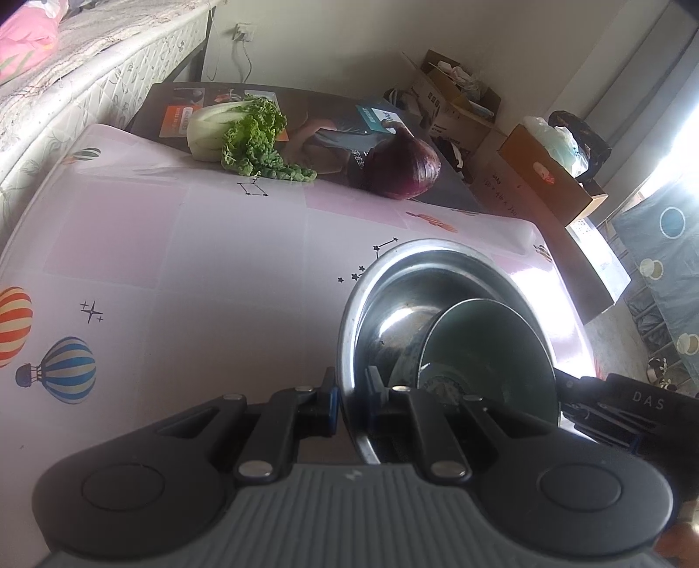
Q: Work out how far the large steel bowl near (420, 280) is from the dark box near (323, 114).
A: roughly 454 millimeters
Q: Please report the distance between the lens and the dark box near (323, 114).
A: It's roughly 509 millimeters from the lens.
Q: Give an estimate of the distance between the leafy cabbage near (245, 131) and the spot at (608, 408).
A: Close to 398 millimeters.
Q: Work out how far the purple cabbage near (402, 168) is from the camera's viewpoint.
A: Depth: 372 millimeters.
Q: What's the camera depth reading for the leafy cabbage near (245, 131)?
A: It's about 304 millimeters away.
Q: What distance separates the spot at (222, 359) from the camera?
A: Its depth is about 182 millimeters.
Q: Quick one: depth of the large steel bowl near (420, 280)?
A: About 193 millimeters from the camera.
Q: Going by depth from the camera, is the spot at (551, 315) the nearer one relative to the smaller pale green bowl near (494, 350)? Reply YES or NO.
A: NO
